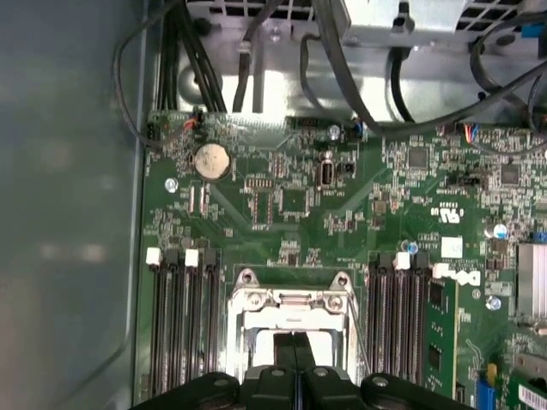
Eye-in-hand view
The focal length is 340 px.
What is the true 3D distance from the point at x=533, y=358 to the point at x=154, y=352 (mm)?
201 mm
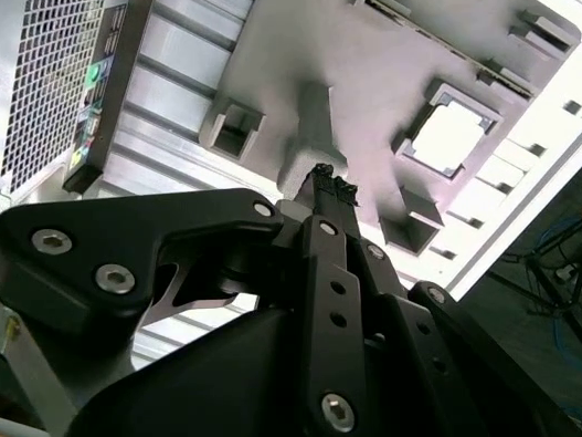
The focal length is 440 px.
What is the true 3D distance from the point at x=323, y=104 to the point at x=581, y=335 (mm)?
1032 mm
